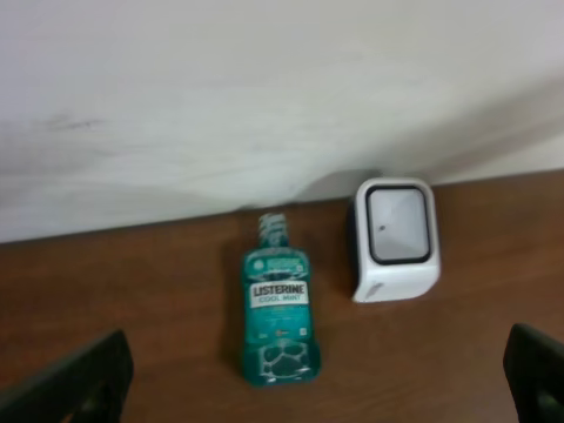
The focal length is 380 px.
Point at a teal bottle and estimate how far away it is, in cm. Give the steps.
Position in the image: (277, 315)
Edge pixels: (266, 214), (283, 383)
Apparent size = √((283 - 266)² + (383 - 214)²) = 170 px
Real size ≈ 17.8 cm
Depth = focal length · real size / apparent size = 380 · 17.8 / 170 = 39.8 cm
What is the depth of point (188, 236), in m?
0.440
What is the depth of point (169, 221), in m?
0.445
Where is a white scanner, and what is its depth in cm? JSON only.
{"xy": [396, 239], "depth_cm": 41.0}
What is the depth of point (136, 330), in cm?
38.4
